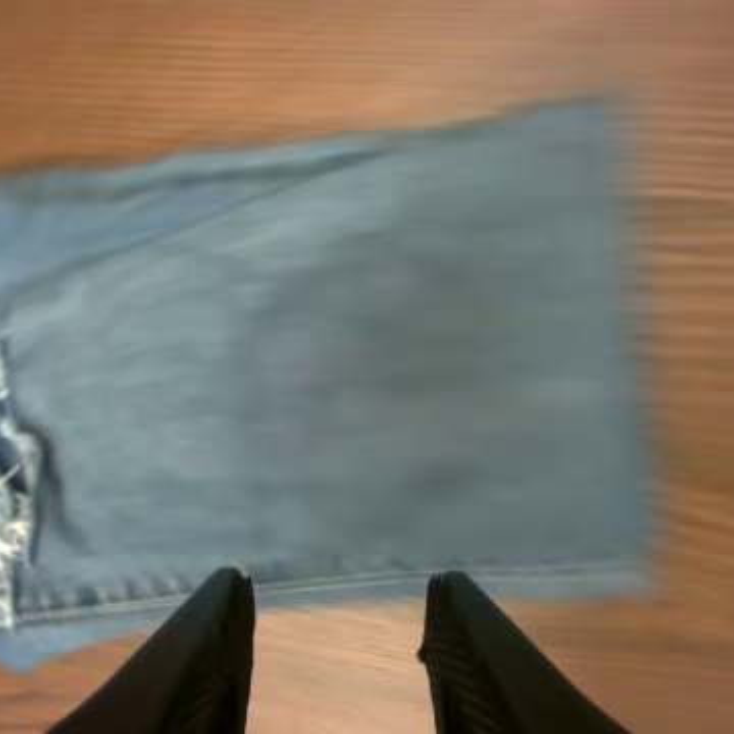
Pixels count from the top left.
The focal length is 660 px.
lateral move to align with the denim at (72,386)	13 centimeters to the left.
forward distance from the fingertips along the tool axis to the denim at (72,386)	22 centimeters.
